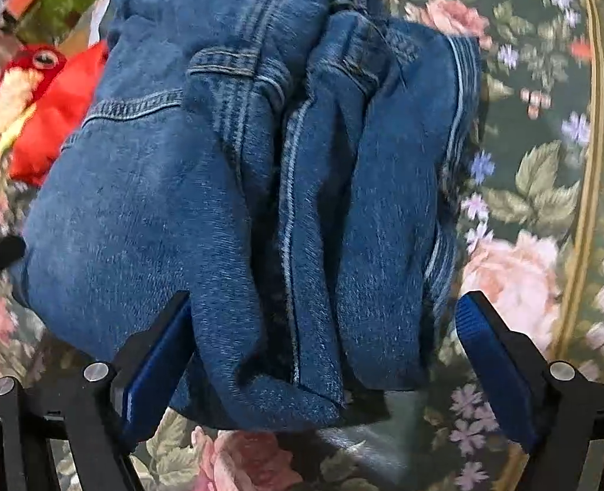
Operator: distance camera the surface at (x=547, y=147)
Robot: Close to 0.142 meters.
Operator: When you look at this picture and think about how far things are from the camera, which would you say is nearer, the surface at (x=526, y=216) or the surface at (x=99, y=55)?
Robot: The nearer one is the surface at (x=526, y=216).
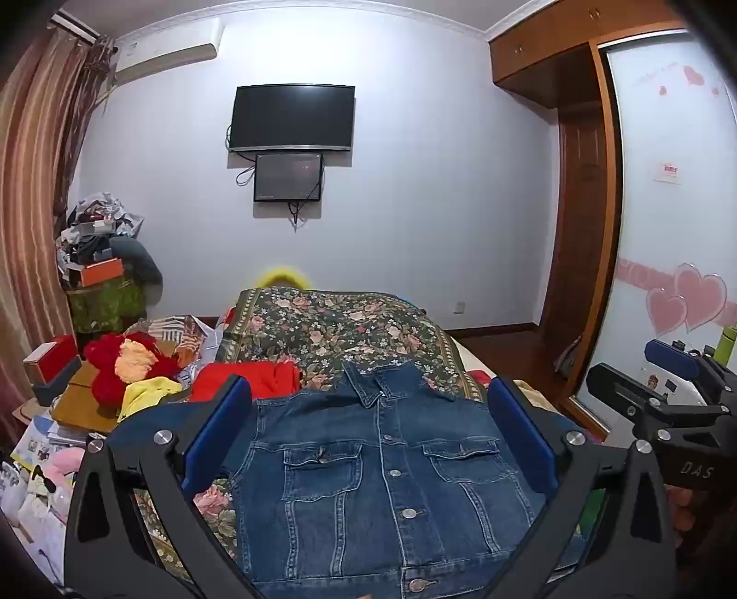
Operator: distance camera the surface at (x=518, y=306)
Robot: Close to 2.225 meters.
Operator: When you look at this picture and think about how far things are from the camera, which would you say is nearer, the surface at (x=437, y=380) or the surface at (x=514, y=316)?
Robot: The nearer one is the surface at (x=437, y=380).
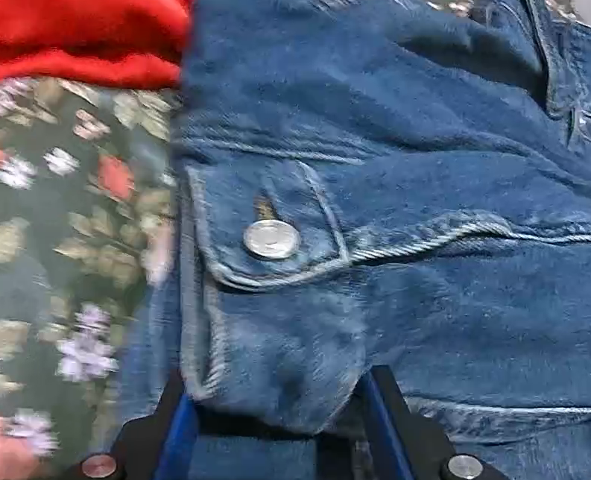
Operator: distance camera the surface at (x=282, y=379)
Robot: Close to 0.120 meters.
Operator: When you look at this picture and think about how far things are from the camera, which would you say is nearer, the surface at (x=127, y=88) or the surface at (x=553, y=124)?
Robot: The nearer one is the surface at (x=127, y=88).
